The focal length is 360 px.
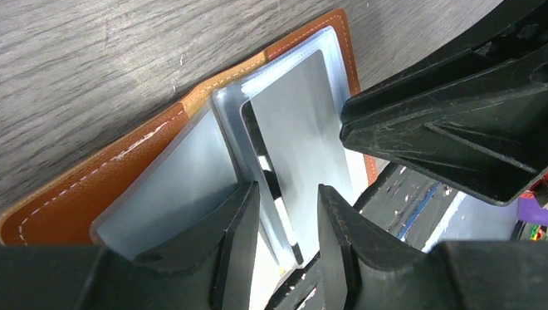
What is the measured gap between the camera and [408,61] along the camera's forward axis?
0.767 ft

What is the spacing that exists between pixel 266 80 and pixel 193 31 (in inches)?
1.31

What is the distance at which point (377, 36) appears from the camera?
0.20 metres

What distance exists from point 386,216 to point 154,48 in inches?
7.95

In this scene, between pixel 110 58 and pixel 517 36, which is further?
pixel 517 36

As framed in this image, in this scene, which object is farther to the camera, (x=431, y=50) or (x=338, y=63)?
(x=431, y=50)

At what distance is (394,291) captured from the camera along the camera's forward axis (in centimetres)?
4.7

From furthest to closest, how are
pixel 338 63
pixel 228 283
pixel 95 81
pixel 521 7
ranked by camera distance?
pixel 338 63
pixel 521 7
pixel 95 81
pixel 228 283

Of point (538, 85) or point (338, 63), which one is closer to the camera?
point (538, 85)

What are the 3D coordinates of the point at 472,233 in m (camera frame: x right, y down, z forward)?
(0.248, 0.099, 0.436)

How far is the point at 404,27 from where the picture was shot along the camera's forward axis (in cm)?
22.1

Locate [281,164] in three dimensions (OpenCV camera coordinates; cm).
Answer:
(0.4, 0.4, 15.5)

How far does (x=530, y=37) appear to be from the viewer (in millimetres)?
137

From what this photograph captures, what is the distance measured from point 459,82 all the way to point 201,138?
0.331 ft

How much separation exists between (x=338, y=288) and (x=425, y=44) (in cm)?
21.7

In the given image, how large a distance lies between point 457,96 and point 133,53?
0.379ft

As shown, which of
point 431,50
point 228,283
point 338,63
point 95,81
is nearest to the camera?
point 228,283

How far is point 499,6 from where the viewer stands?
145mm

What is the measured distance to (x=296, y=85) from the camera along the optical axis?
155 mm

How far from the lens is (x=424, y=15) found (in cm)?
23.6

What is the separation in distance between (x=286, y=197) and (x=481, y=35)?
0.353ft

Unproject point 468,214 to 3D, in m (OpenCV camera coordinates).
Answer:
(0.227, 0.070, 0.405)

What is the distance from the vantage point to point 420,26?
0.24 meters
